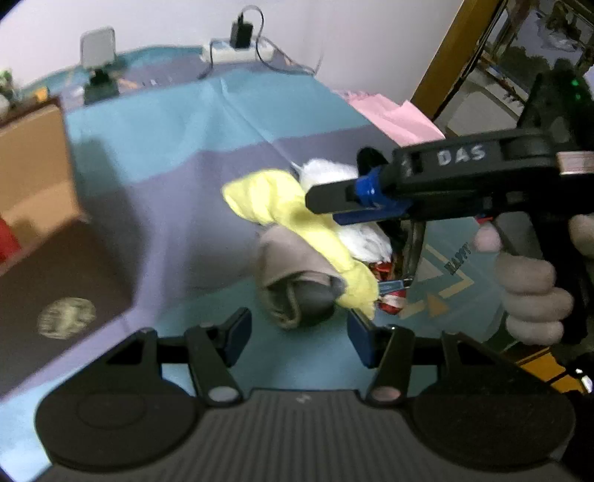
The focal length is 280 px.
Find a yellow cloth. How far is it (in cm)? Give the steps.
Location: (269, 196)
Endpoints: (244, 177), (378, 295)
Size in the image = sqrt((378 - 244)^2 + (295 - 177)^2) = 179 px
True size: about 16.5 cm
Depth = focal length * true size / size in the image = 280 * 16.5 / 179 = 25.8 cm
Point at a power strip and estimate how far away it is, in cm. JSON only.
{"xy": [223, 54], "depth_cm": 47.6}
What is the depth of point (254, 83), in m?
0.451
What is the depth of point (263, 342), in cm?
20.1
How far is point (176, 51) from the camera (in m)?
0.465
